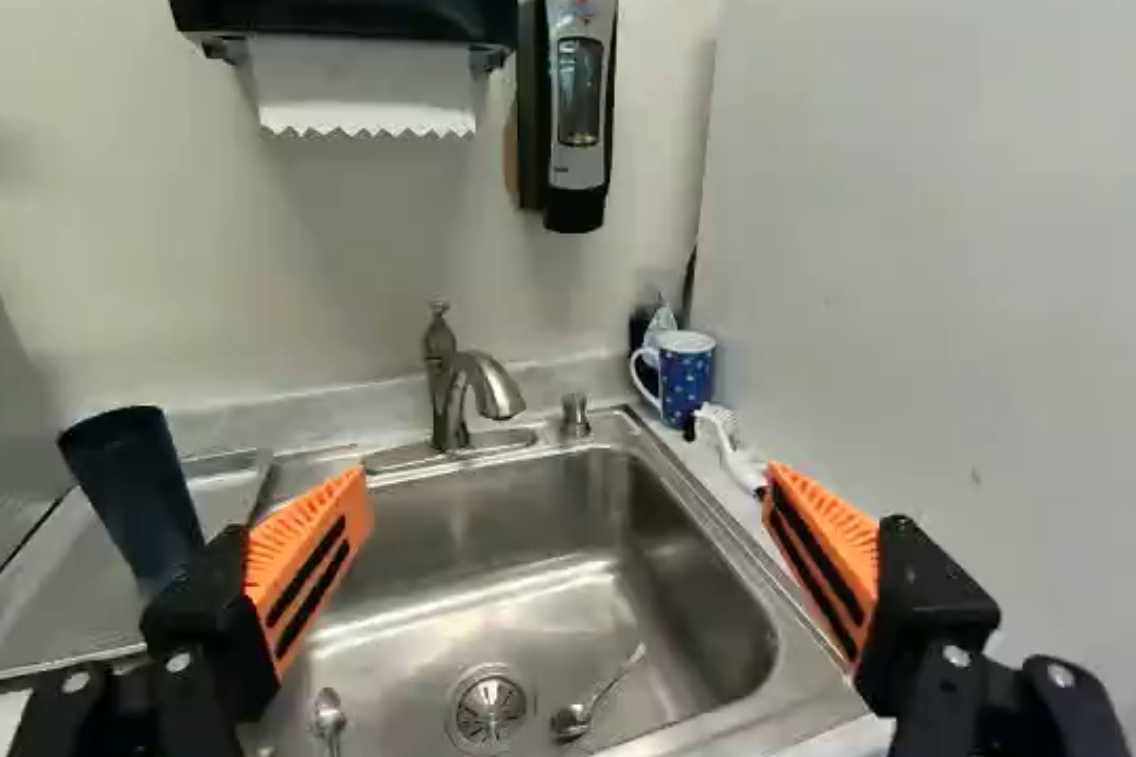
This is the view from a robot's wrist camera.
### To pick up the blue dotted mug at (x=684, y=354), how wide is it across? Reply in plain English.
Probably around 145 millimeters.

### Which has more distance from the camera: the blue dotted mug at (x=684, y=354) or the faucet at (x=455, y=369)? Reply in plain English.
The blue dotted mug, I'd say.

